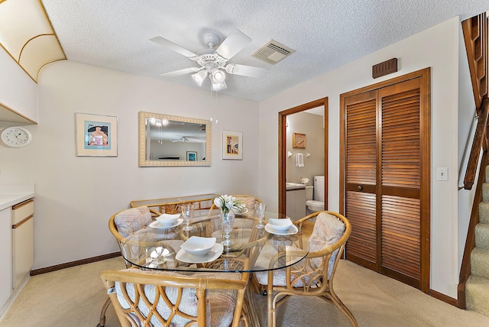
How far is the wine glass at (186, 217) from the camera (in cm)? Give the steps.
Endpoints: (186, 203), (187, 231)
True size ≈ 24.3 cm
Size in the image = √((187 − 186)² + (231 − 203)²) = 28 px
Focal length ≈ 210 px
Distance from the camera = focal length × true size / size in the image = 210 × 24.3 / 28 = 182.2 cm
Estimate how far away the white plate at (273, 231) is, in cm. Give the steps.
Endpoints: (264, 229), (298, 230)
True size ≈ 28.3 cm
Size in the image = √((298 − 264)² + (230 − 229)²) = 34 px
Distance from the camera = focal length × true size / size in the image = 210 × 28.3 / 34 = 174.8 cm
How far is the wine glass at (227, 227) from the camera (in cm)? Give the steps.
Endpoints: (227, 212), (229, 246)
True size ≈ 26.3 cm
Size in the image = √((229 − 227)² + (246 − 212)²) = 34 px
Distance from the camera = focal length × true size / size in the image = 210 × 26.3 / 34 = 162.4 cm
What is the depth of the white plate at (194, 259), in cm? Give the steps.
Endpoints: (175, 258), (223, 250)
True size ≈ 29.5 cm
Size in the image = √((223 − 175)² + (258 − 250)²) = 49 px
Distance from the camera = focal length × true size / size in the image = 210 × 29.5 / 49 = 126.4 cm
